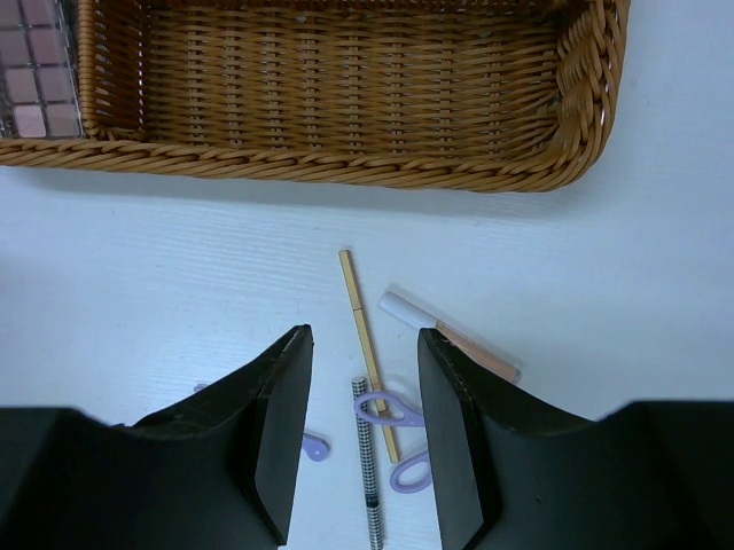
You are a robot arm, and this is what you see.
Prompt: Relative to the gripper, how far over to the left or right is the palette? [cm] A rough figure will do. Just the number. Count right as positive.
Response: -20

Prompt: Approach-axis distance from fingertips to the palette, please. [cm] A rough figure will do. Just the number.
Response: 18

